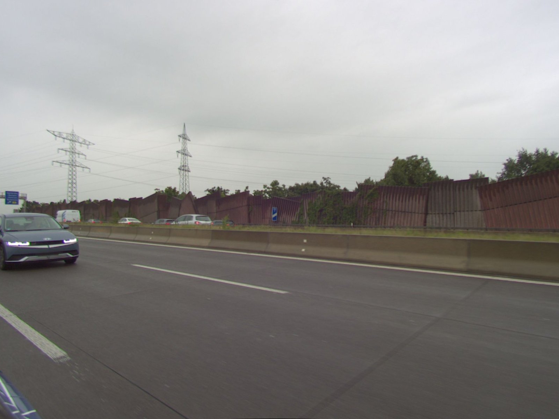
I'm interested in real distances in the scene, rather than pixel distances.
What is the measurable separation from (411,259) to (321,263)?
254 centimetres

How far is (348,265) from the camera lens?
9.88 m

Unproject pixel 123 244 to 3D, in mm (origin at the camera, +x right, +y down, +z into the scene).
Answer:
(-8050, 1780, 17923)

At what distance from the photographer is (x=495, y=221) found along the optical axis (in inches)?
1056

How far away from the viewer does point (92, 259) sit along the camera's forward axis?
39.8 ft

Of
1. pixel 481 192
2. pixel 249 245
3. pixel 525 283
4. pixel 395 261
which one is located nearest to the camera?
pixel 525 283

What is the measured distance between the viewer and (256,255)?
42.1ft

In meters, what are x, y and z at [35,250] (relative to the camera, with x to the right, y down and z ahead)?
(-8.36, 1.38, 11.86)

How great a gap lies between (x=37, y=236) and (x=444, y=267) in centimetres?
1298

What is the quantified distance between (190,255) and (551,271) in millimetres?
10565

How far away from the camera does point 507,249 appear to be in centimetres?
840

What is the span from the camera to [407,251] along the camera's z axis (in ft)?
32.6

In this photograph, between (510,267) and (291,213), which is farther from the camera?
(291,213)

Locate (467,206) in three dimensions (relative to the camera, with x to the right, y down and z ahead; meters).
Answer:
(15.22, -0.22, 28.33)

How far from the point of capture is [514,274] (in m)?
8.12

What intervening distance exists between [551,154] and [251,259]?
7482 centimetres

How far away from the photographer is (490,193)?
27081 millimetres

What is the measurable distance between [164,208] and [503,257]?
5538cm

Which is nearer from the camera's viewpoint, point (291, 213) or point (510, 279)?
point (510, 279)

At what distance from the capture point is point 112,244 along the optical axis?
1818 cm

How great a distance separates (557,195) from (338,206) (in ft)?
57.8

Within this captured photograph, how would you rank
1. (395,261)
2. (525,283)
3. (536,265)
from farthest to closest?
(395,261), (536,265), (525,283)

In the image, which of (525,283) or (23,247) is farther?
(23,247)
